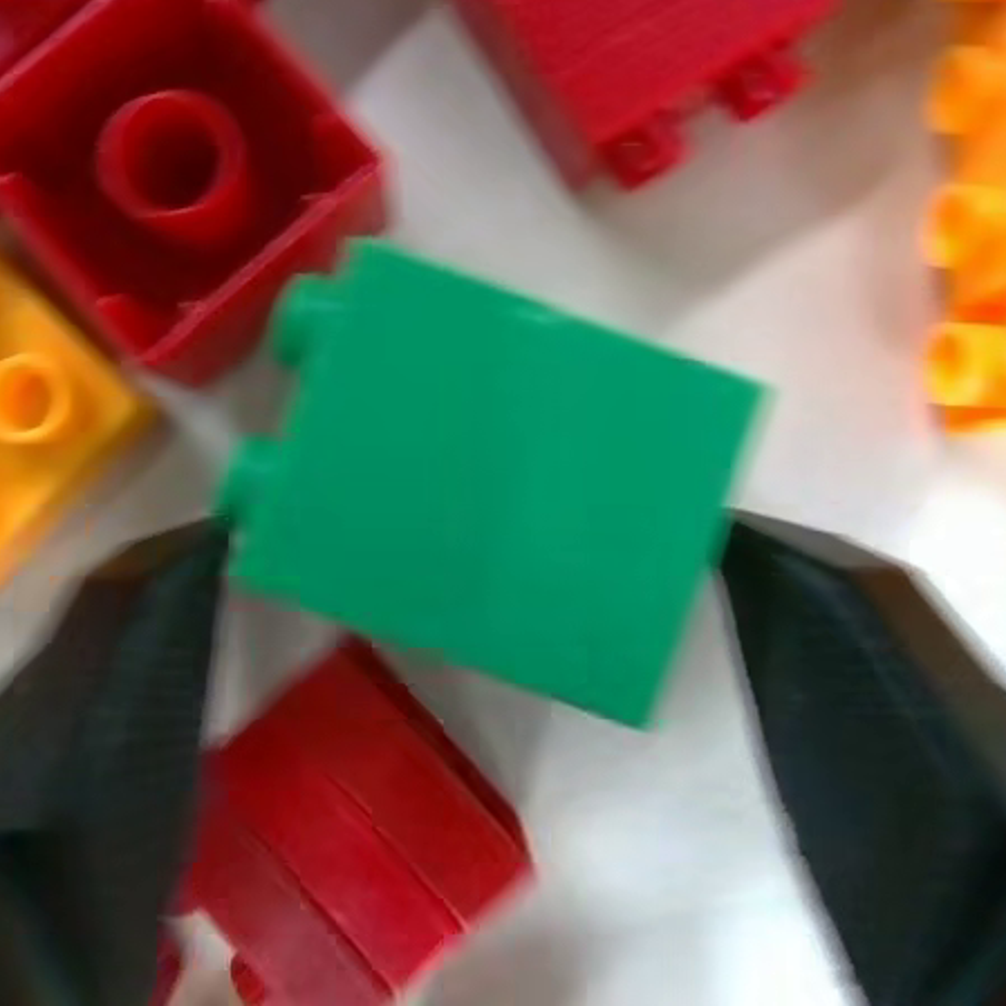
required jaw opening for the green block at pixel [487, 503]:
4.4cm.
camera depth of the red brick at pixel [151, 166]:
9.5cm.
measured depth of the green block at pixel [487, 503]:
8.6cm.
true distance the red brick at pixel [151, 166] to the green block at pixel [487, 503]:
5.1cm.
